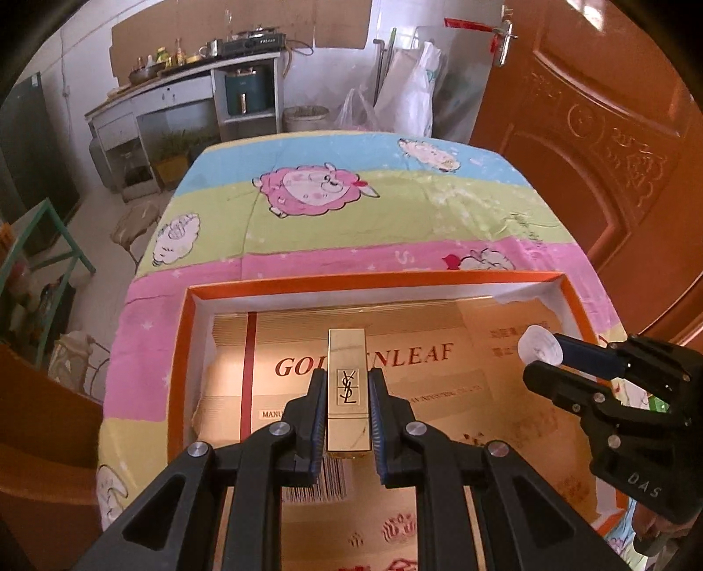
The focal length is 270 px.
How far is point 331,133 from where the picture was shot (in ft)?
1.19

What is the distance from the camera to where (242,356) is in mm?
161

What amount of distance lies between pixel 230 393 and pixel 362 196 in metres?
0.22

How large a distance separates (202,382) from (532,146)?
86.5cm

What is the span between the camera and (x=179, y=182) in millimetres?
1307

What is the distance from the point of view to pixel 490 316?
18.8 cm

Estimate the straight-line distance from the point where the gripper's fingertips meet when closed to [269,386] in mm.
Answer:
53

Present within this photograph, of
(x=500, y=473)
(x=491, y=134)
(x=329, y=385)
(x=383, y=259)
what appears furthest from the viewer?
(x=491, y=134)

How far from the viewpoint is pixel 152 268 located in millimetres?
196

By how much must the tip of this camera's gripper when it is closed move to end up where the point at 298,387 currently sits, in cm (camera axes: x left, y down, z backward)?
(2.9, 1.2, -2.2)

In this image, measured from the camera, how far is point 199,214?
241mm

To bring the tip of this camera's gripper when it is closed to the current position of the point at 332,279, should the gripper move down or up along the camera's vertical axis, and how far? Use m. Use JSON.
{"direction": "up", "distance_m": 0.051}

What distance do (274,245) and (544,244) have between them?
304 millimetres

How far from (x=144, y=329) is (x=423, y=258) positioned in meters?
0.23

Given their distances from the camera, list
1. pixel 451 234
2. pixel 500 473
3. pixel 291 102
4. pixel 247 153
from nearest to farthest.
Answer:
pixel 500 473, pixel 451 234, pixel 247 153, pixel 291 102

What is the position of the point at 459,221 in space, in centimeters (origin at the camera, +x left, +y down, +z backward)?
(-11.6, -9.0, -25.7)

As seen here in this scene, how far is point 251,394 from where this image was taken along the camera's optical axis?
0.15m

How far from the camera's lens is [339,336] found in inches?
4.94

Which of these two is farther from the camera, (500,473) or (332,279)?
(332,279)

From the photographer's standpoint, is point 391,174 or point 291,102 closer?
point 391,174

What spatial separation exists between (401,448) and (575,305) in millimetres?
210

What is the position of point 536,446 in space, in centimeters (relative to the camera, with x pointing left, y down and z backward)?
(-12.8, 9.5, -13.3)

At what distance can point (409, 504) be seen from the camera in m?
0.12

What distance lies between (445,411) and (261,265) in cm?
17.0

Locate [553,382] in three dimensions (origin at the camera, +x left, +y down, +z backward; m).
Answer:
(-0.107, 0.039, -0.107)

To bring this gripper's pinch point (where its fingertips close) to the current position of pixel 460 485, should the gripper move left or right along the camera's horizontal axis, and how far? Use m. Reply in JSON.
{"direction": "right", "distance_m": 0.029}
